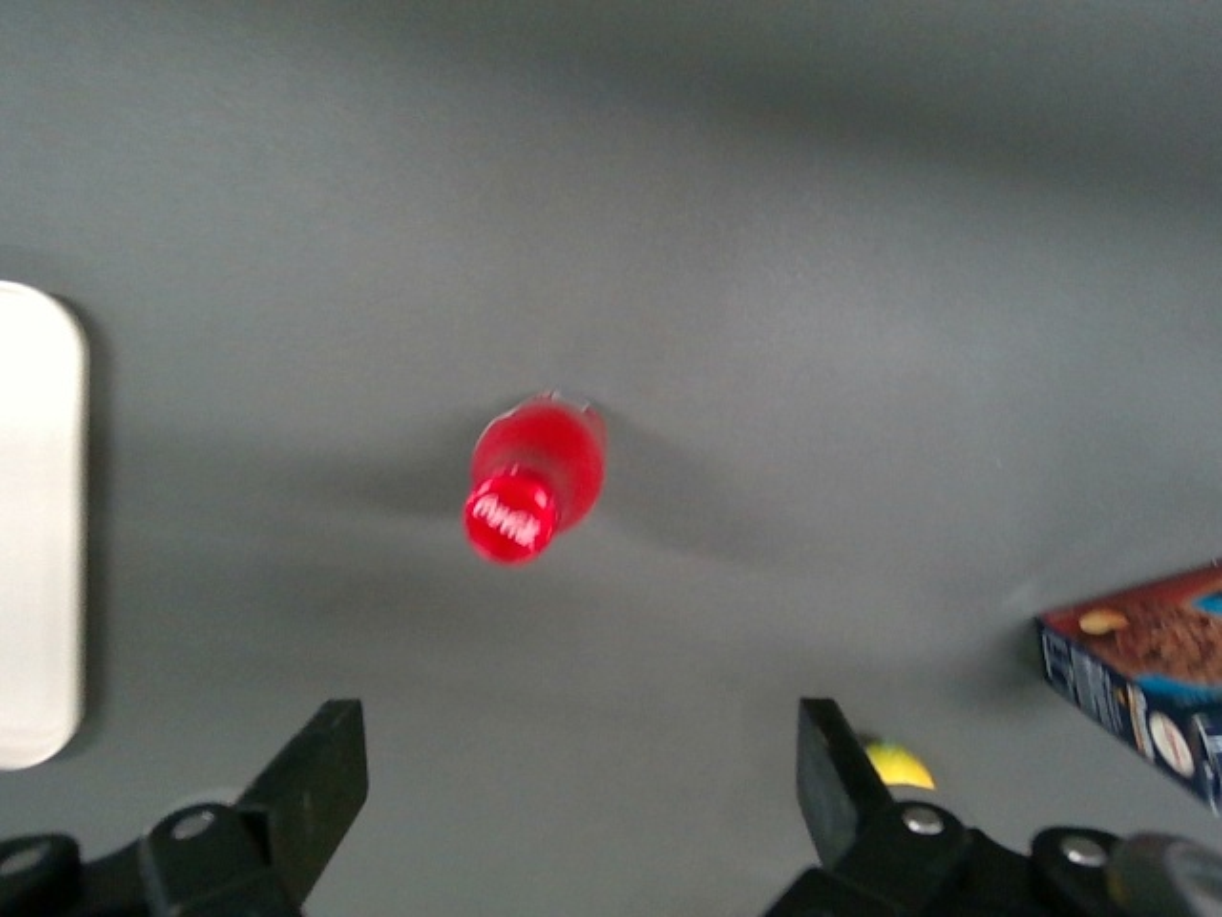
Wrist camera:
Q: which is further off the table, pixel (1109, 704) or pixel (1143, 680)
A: It's pixel (1143, 680).
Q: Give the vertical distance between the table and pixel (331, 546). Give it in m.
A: Its height is 0.000m.
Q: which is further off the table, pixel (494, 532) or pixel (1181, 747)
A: It's pixel (494, 532).
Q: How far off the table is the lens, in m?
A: The camera is at 0.396m.
